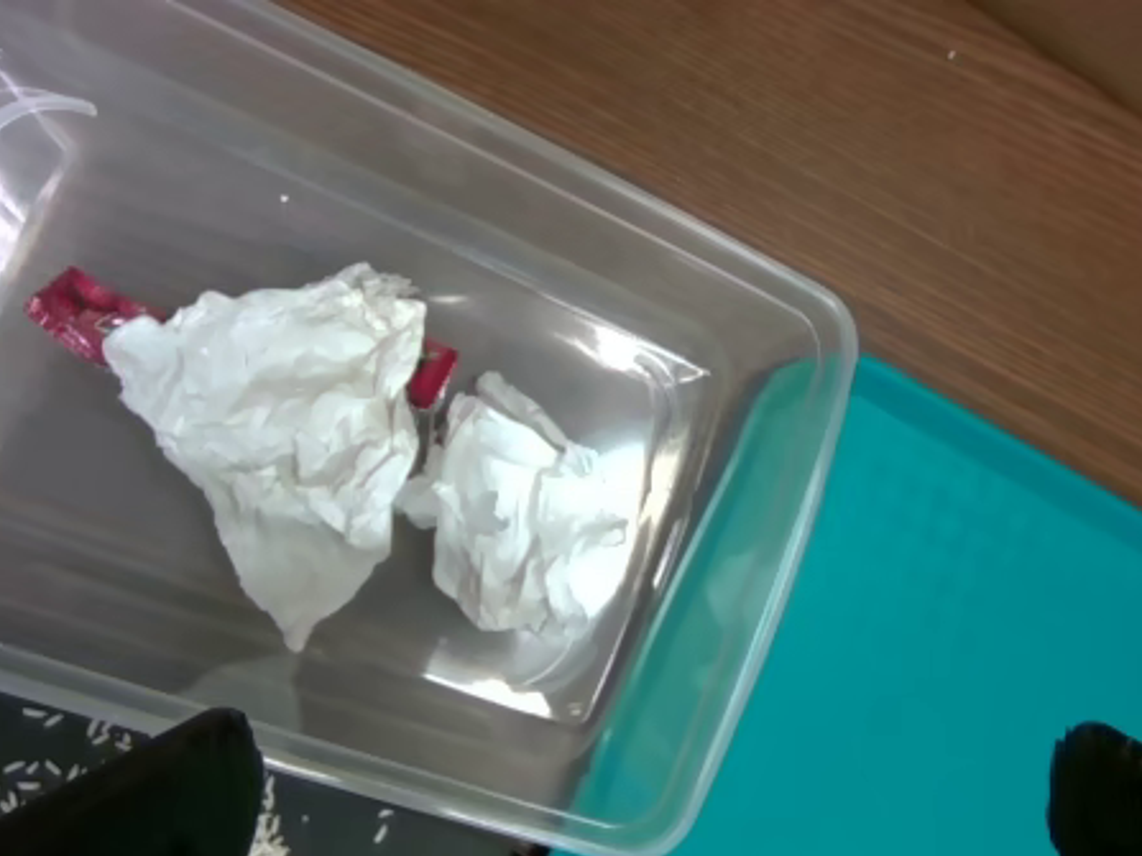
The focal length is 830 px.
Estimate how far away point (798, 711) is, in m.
0.367
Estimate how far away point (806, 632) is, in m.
0.370
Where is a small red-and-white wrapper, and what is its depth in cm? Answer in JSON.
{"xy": [77, 307], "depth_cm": 26.3}
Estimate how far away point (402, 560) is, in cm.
31.9
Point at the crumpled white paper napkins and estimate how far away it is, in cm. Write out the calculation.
Position in the image: (302, 422)
Endpoints: (199, 493), (420, 350)
Size in the image = sqrt((420 - 199)^2 + (493 - 350)^2) = 263 px
True size ≈ 8.7 cm
Depth = focal length * true size / size in the image = 830 * 8.7 / 263 = 27.5 cm
